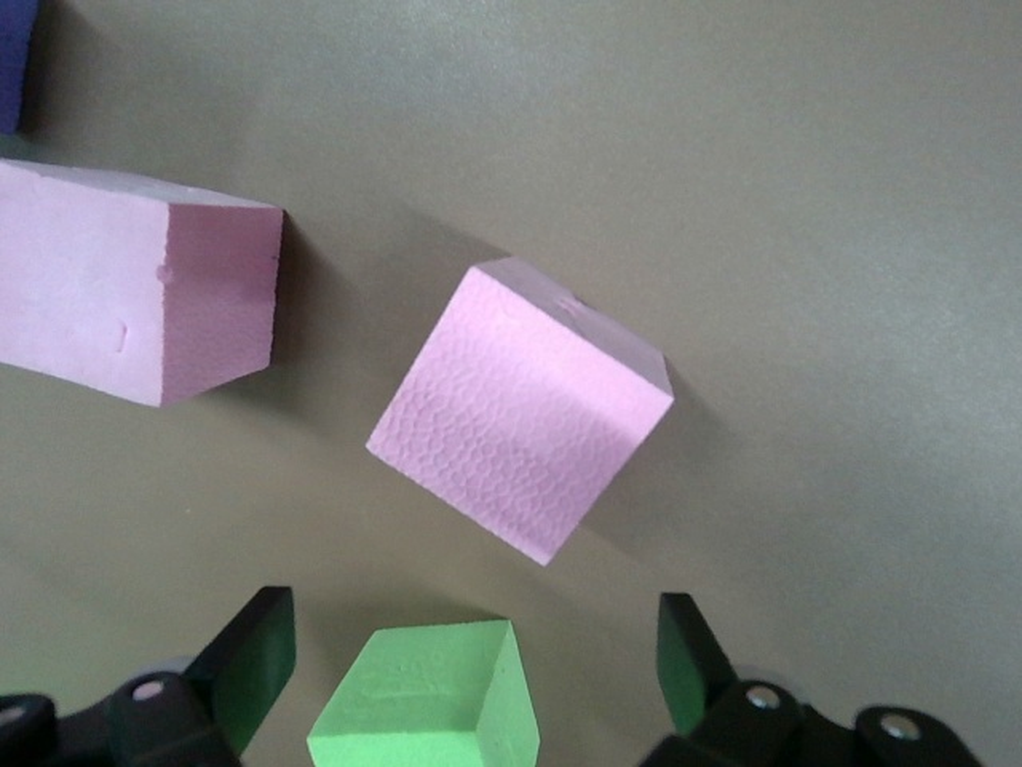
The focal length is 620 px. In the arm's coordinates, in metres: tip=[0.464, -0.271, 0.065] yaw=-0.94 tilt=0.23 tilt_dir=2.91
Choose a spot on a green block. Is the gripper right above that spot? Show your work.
Green block: pixel (427, 695)
Going straight down, the gripper lands at: (521, 509)
Gap right in the picture ≈ -0.028 m
Gap up in the picture ≈ -0.055 m
Picture right, in the arm's axes = (cos(yaw), sin(yaw)) = (cos(-0.94), sin(-0.94)) = (0.590, -0.808)
Picture up, in the arm's axes = (-sin(yaw), cos(yaw)) = (0.808, 0.590)
Move = gap right * picture right + gap up * picture up = -0.028 * (0.590, -0.808) + (-0.055) * (0.808, 0.590) = (-0.061, -0.010) m
Target = tip + move = (0.464, -0.271) + (-0.061, -0.010) = (0.403, -0.281) m
Length of the move = sqrt((-0.061)^2 + (-0.010)^2) = 0.062 m
Lined up (within 0.02 m)? 0.062 >= 0.02, so no
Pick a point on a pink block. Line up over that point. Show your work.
Pink block: pixel (527, 400)
Going straight down, the gripper lands at: (521, 509)
Gap right in the picture ≈ 0.014 m
Gap up in the picture ≈ 0.059 m
Picture right, in the arm's axes = (cos(yaw), sin(yaw)) = (cos(-0.94), sin(-0.94)) = (0.590, -0.808)
Picture up, in the arm's axes = (-sin(yaw), cos(yaw)) = (0.808, 0.590)
Move = gap right * picture right + gap up * picture up = 0.014 * (0.590, -0.808) + 0.059 * (0.808, 0.590) = (0.056, 0.023) m
Target = tip + move = (0.464, -0.271) + (0.056, 0.023) = (0.520, -0.248) m
Length of the move = sqrt(0.056^2 + 0.023^2) = 0.061 m
Lined up before the move (within 0.02 m)? 0.061 >= 0.02, so no
